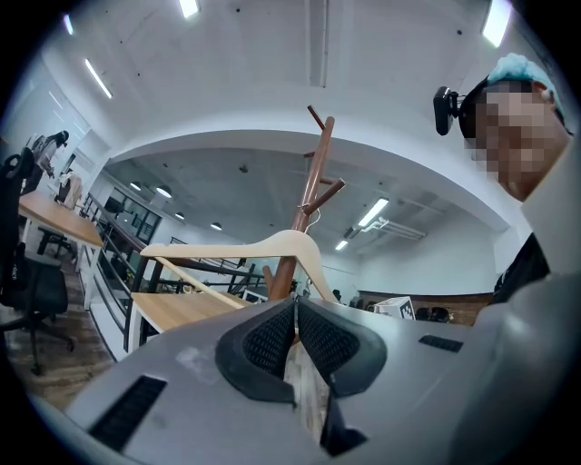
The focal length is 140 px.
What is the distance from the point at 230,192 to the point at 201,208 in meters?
2.717

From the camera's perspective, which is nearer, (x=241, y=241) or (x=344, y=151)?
(x=344, y=151)

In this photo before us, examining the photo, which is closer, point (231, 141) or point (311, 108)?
point (311, 108)

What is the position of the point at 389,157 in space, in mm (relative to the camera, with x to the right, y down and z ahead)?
(707, -537, 798)

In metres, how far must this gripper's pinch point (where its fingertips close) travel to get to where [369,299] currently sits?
5.628

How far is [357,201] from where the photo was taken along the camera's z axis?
3.152 m

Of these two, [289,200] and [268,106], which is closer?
[268,106]

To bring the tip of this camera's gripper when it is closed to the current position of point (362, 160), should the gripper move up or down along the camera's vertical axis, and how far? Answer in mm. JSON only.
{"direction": "up", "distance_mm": 602}

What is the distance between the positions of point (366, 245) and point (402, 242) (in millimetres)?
1771

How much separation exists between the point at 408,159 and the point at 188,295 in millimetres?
2061

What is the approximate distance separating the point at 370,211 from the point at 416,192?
104.7 cm

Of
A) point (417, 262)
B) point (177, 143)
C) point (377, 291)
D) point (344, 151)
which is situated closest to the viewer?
point (344, 151)

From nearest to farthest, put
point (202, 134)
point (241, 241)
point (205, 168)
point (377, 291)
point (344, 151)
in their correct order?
point (344, 151) → point (202, 134) → point (205, 168) → point (377, 291) → point (241, 241)

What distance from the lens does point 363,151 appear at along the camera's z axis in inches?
33.21

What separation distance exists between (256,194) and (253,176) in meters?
0.847

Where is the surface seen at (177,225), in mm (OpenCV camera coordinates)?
(-5915, -307, 5864)

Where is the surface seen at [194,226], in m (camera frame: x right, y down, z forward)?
(-4.770, -0.247, 5.890)

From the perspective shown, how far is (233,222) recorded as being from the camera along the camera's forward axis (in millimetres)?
5852

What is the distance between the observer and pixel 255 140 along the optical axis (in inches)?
40.38

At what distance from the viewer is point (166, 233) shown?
18.105 ft

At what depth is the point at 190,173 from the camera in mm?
3745

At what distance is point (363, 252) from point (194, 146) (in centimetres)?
655.7

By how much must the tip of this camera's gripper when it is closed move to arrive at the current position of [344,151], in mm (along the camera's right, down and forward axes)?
(383, -656, 793)

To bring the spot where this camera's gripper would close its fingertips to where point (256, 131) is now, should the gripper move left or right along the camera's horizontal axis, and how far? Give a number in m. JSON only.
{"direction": "left", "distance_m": 0.294}

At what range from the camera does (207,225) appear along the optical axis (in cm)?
587.7

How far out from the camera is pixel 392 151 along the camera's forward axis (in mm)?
767

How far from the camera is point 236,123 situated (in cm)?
101.9
